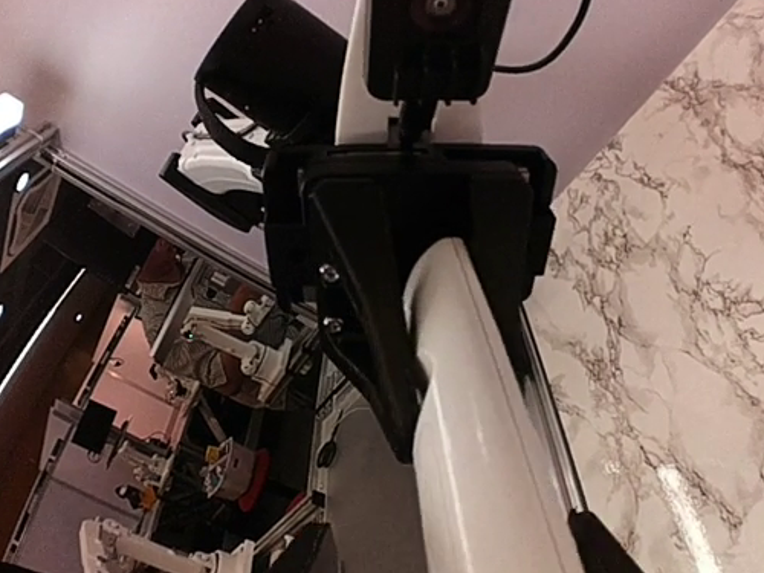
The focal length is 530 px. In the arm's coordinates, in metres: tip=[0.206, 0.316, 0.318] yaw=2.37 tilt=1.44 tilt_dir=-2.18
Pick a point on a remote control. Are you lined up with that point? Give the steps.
Remote control: pixel (480, 451)
Spot straight below the gripper: (448, 542)
Gap right in the picture ≈ 0.017 m
Gap up in the picture ≈ 0.011 m
Picture right, in the arm's axes = (cos(yaw), sin(yaw)) = (cos(2.37), sin(2.37)) = (-0.717, 0.697)
Picture up, in the arm's axes = (-sin(yaw), cos(yaw)) = (-0.697, -0.717)
Move = gap right × picture right + gap up × picture up = 0.017 × (-0.717, 0.697) + 0.011 × (-0.697, -0.717) = (-0.020, 0.004) m
New position = tip + move = (0.206, 0.316) + (-0.020, 0.004) = (0.186, 0.320) m
Length of the move = √((-0.020)² + 0.004²) = 0.02040 m
Lined up (within 0.02 m)? 0.02040 ≥ 0.02, so no
